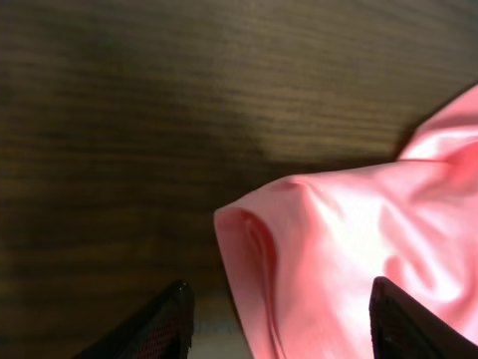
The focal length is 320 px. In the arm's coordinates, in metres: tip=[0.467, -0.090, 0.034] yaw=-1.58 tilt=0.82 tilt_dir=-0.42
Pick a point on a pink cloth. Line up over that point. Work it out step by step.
Pink cloth: at (459, 219)
Going straight down, the gripper lands at: (238, 289)
Offset right in the picture ≈ 0.105 m
Offset up in the picture ≈ 0.031 m
Picture right, in the arm's axes = (cos(yaw), sin(yaw)) = (cos(-1.58), sin(-1.58)) = (-0.009, -1.000)
Picture up, in the arm's axes = (-sin(yaw), cos(yaw)) = (1.000, -0.009)
Move = offset right * picture right + offset up * picture up = 0.105 * (-0.009, -1.000) + 0.031 * (1.000, -0.009) = (0.030, -0.105) m
New position = tip + move = (0.467, -0.090) + (0.030, -0.105) = (0.497, -0.195) m
Distance to move = sqrt(0.030^2 + (-0.105)^2) = 0.109 m
Lined up already (within 0.02 m)? 0.109 >= 0.02, so no
